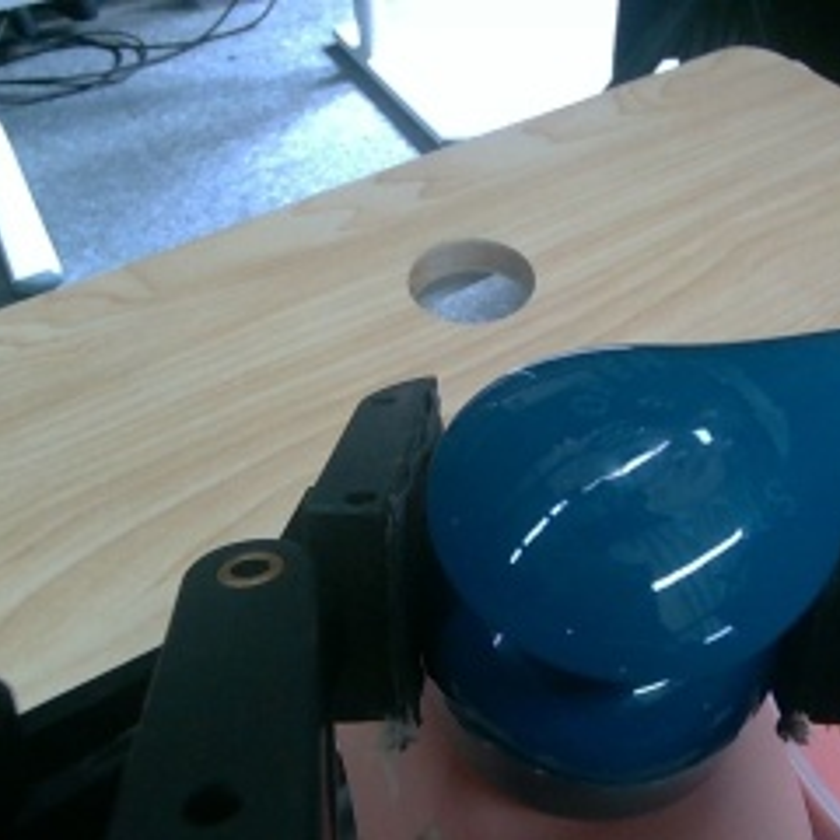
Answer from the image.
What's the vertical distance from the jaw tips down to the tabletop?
0.110 m

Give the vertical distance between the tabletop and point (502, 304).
0.000 m

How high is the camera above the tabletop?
0.202 m

